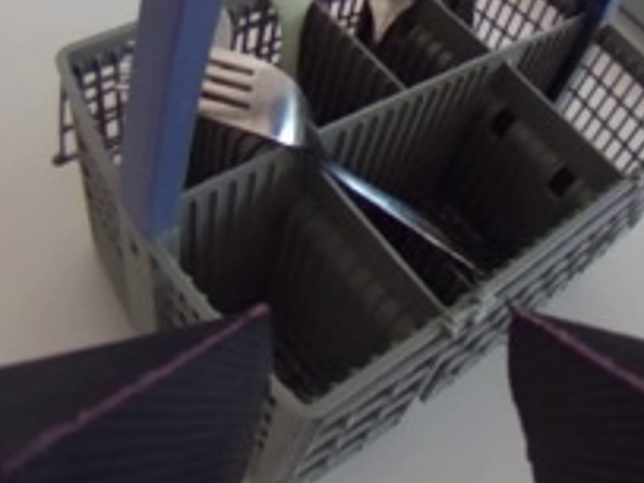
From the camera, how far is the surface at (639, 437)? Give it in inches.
2.5 inches
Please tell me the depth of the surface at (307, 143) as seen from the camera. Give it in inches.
8.7 inches
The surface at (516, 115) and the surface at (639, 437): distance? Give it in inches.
9.3 inches
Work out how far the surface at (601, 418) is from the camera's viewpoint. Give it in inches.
2.9 inches
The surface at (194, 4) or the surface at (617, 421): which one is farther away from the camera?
the surface at (194, 4)
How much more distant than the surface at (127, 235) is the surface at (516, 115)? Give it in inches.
2.8 inches
